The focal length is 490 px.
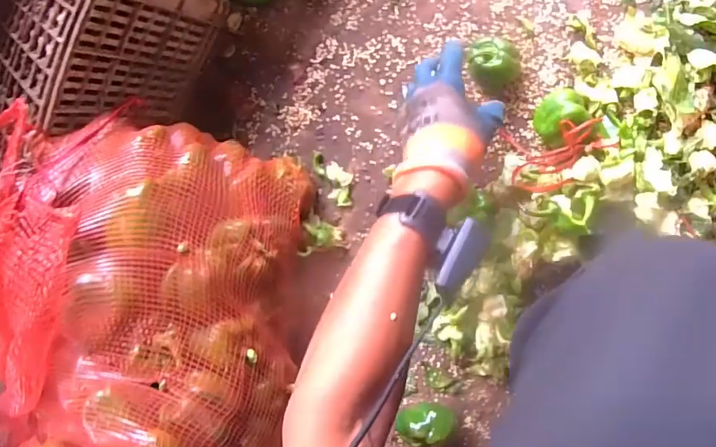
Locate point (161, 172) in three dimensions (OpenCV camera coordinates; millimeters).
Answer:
(-229, -60, 526)

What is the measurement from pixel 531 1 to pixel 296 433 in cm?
54.3

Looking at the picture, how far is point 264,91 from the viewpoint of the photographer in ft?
2.34

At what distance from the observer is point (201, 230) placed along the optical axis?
0.53 m

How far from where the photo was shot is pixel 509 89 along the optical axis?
0.56 metres

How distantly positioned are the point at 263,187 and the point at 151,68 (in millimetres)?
285

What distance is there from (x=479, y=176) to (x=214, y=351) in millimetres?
377

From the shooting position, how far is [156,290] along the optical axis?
1.597ft

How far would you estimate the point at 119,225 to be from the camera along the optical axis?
19.22 inches

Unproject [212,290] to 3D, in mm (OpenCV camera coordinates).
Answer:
(-162, 68, 516)

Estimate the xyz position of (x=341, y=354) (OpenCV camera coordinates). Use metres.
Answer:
(-0.015, 0.093, 0.347)

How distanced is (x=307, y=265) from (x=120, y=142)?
0.30 metres

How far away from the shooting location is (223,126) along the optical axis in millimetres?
747

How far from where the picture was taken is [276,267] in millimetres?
587

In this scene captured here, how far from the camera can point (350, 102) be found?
65.7cm

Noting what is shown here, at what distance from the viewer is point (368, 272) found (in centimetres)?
38.5

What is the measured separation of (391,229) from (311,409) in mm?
159
